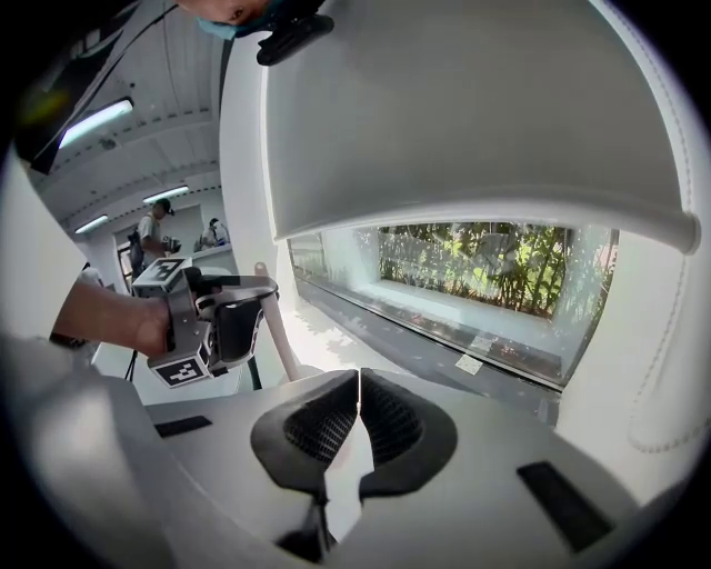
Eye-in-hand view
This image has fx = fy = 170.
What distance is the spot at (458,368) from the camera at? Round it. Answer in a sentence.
The distance from the camera to the spot at (458,368) is 27 centimeters.
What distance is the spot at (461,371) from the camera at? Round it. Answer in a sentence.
The distance from the camera to the spot at (461,371) is 27 centimeters.
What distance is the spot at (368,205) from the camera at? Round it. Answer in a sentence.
The distance from the camera to the spot at (368,205) is 17 centimeters.
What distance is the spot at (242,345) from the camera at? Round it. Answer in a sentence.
The distance from the camera to the spot at (242,345) is 19 centimeters.
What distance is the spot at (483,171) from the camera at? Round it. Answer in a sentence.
The distance from the camera to the spot at (483,171) is 8 centimeters.
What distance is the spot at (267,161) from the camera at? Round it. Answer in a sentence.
The distance from the camera to the spot at (267,161) is 51 centimeters.
